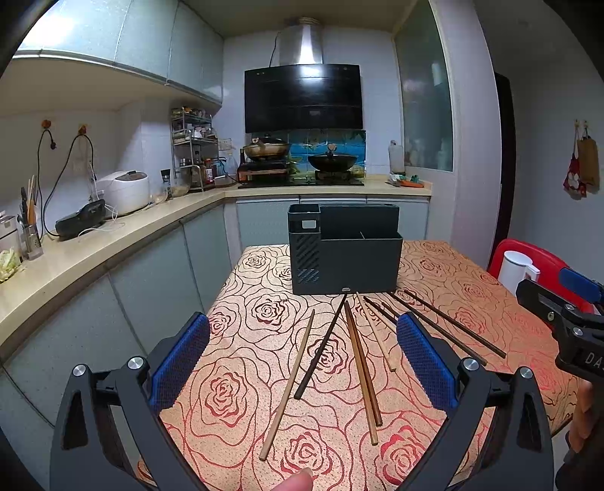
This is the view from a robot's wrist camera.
What's the depth of the light bamboo chopstick at (380, 343) in this frame?
A. 21 in B. 35 in C. 12 in D. 7 in
C.
What's the depth of the pale chopstick at (267, 445) in this frame?
A. 7 in B. 32 in C. 15 in
A.
What's the depth of the brown wooden chopstick at (347, 307) in this frame?
A. 16 in B. 8 in
A.
What's the depth of the dark utensil holder in this frame?
A. 16 in B. 24 in C. 55 in D. 36 in
A.
Say how far the dark utensil holder at (342, 247) is from the light bamboo chopstick at (380, 343).
A. 7 in B. 21 in C. 4 in D. 12 in
A.
From this photo, how wide is the dark utensil holder?
A. 1 in B. 2 in C. 4 in D. 8 in
D.
Could you tell me how far apart the pale chopstick at (267, 445) and the brown wooden chopstick at (347, 307) really are?
A. 11 in B. 21 in
A.
